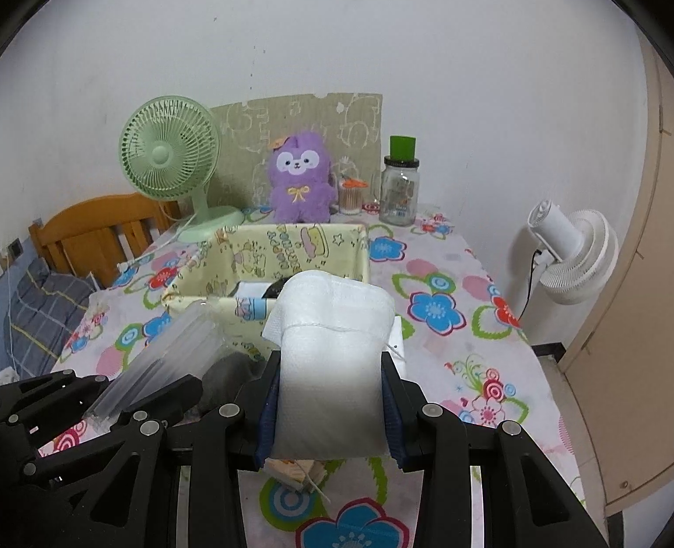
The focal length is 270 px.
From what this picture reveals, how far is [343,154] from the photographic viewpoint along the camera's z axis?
60.4cm

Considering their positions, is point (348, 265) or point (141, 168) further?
point (141, 168)

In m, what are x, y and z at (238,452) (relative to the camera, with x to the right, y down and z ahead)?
(-0.027, 0.049, 0.059)

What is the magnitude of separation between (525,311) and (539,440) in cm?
90.3

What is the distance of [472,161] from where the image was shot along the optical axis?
593 millimetres

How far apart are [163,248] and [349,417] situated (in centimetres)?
59.1

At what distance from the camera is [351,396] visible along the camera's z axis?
0.094 m

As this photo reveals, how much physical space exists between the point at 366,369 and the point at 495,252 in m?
0.804

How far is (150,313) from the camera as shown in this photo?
34.2cm

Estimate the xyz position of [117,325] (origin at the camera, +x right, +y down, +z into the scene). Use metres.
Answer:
(-0.347, 0.074, 0.316)

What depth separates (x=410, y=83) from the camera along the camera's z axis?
49.7cm

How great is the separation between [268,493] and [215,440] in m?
0.169

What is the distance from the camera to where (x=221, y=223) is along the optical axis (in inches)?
21.88

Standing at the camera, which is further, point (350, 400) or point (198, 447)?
point (350, 400)

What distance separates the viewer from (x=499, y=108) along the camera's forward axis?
1.645 ft

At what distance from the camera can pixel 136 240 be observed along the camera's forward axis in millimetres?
687

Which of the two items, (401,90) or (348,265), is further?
(401,90)
